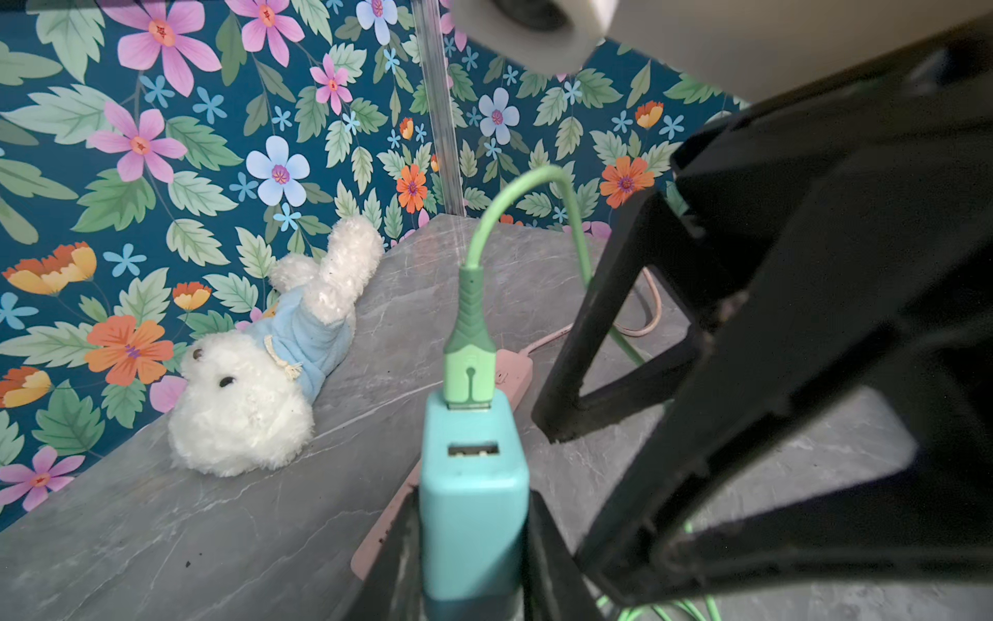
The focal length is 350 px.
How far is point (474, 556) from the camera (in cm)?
7.1
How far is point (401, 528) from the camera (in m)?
0.069
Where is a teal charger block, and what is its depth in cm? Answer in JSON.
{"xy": [474, 464], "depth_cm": 7.5}
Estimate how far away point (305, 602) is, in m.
0.254
